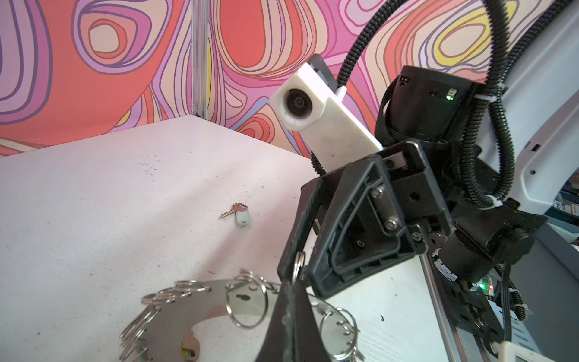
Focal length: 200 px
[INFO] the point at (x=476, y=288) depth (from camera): 32.7 cm
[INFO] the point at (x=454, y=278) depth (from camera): 33.0 cm
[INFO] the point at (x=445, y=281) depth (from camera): 32.5 cm
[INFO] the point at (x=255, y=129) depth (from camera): 72.9 cm
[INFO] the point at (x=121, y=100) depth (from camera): 51.5 cm
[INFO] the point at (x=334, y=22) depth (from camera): 52.9 cm
